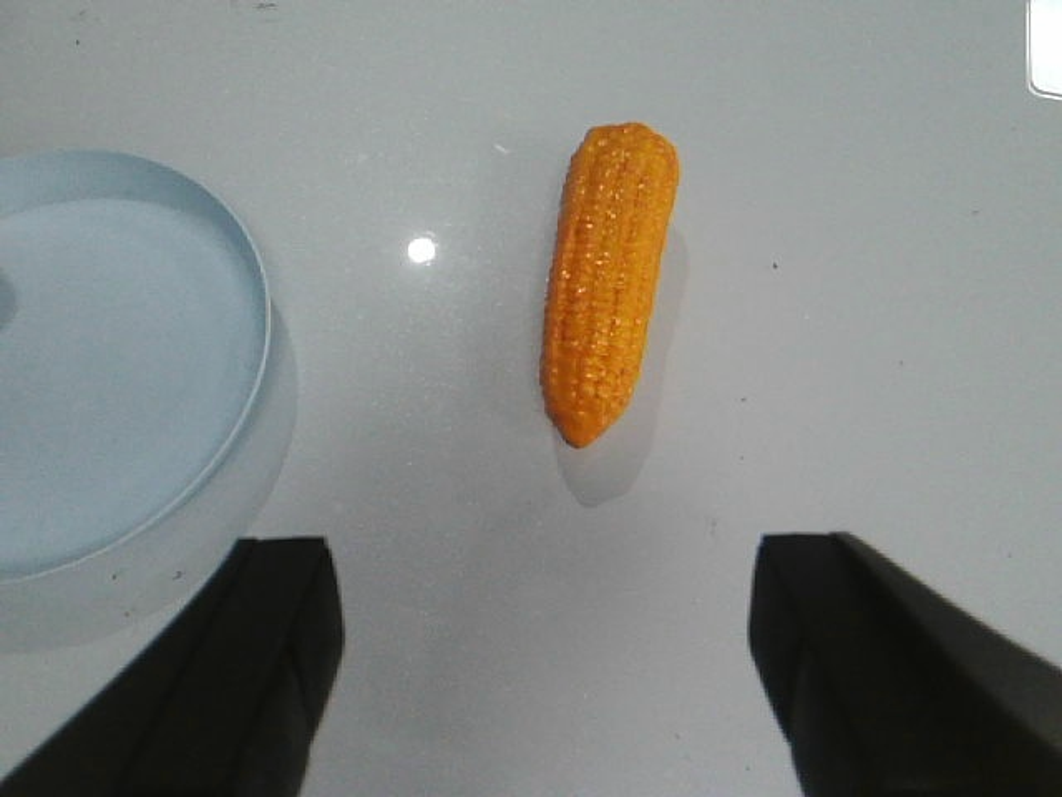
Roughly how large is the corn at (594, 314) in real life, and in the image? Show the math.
True span ~ 13.4 cm
Endpoints: (569, 442), (633, 123)
Span in pixels = sqrt((633 - 569)**2 + (442 - 123)**2) = 325 px
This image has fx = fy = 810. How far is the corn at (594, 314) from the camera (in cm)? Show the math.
Depth = focal length * true span / span in pixels = 810 * 13.4 / 325 = 33.4 cm
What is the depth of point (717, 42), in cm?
40.6
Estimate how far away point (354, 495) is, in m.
0.318
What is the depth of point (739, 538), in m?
0.311
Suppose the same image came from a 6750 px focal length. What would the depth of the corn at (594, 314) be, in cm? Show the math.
Depth = focal length * true span / span in pixels = 6750 * 13.4 / 325 = 278.3 cm
